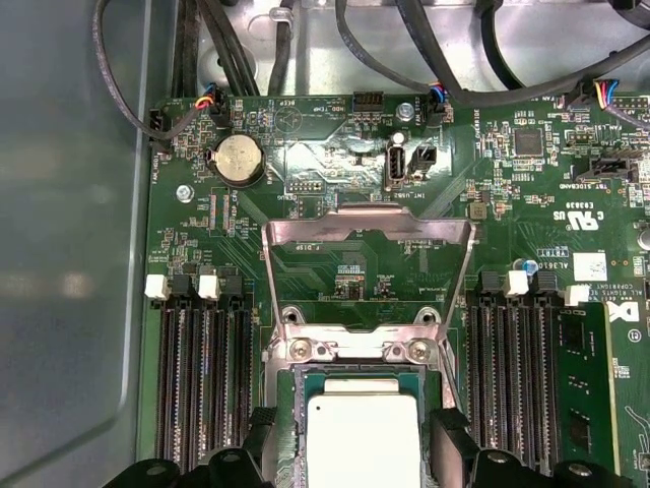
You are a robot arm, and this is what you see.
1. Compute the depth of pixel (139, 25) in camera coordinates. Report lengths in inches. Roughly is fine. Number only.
7
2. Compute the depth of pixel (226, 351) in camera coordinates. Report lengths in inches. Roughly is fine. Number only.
6
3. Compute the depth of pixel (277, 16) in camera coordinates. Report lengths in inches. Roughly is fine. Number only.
8
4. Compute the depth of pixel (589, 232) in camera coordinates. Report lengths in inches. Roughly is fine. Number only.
6
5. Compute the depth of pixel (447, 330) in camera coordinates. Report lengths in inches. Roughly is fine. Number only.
6
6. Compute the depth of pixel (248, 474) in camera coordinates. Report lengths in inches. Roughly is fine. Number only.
4
